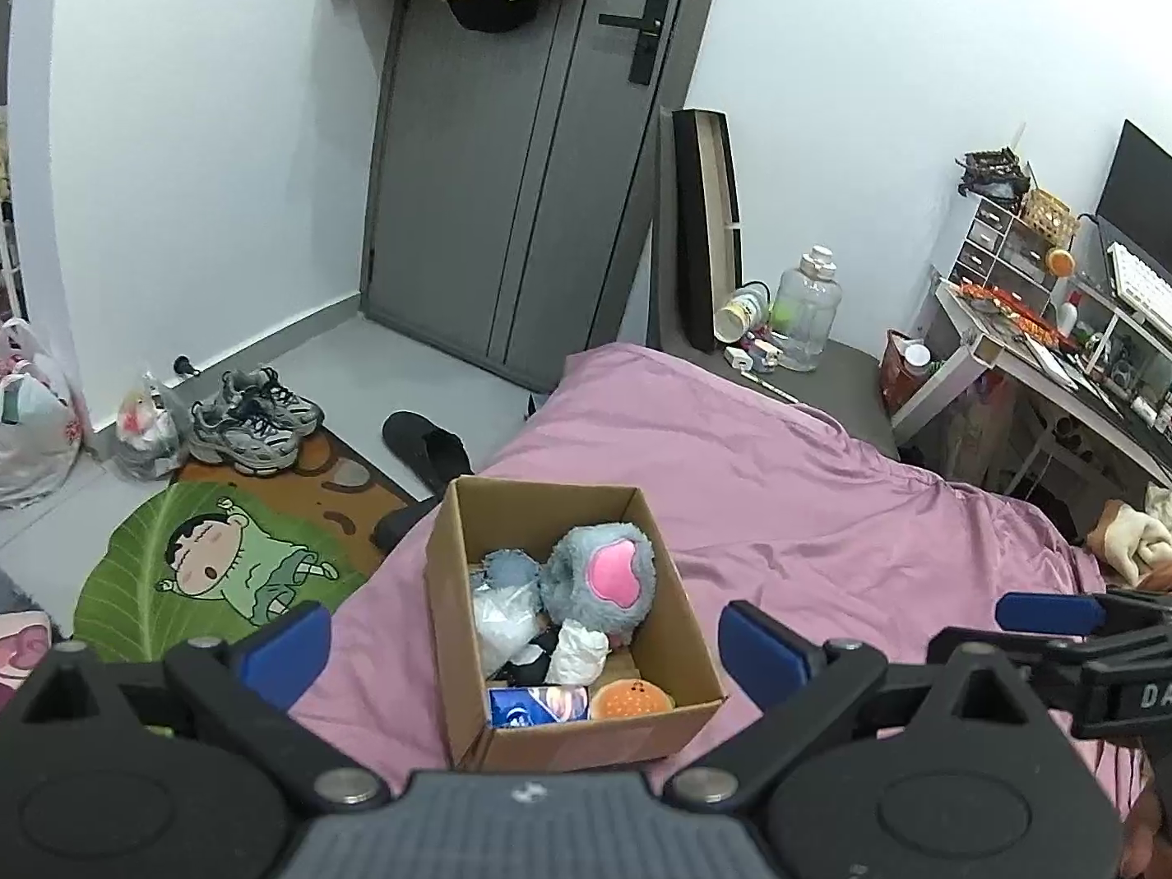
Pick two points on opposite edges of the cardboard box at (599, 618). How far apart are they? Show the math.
Physical size ≈ 19.0 cm
Edges: (430, 630), (694, 612)
Apparent size = √((694 − 430)² + (630 − 612)²) = 265 px
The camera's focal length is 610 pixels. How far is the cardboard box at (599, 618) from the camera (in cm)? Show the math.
Distance = focal length × physical size ÷ apparent size = 610 × 19.0 ÷ 265 = 43.7 cm
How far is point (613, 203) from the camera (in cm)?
131.9
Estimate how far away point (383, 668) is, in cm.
42.4
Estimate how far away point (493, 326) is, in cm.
164.3
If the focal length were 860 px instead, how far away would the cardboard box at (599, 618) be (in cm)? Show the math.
Distance = focal length × physical size ÷ apparent size = 860 × 19.0 ÷ 265 = 61.7 cm
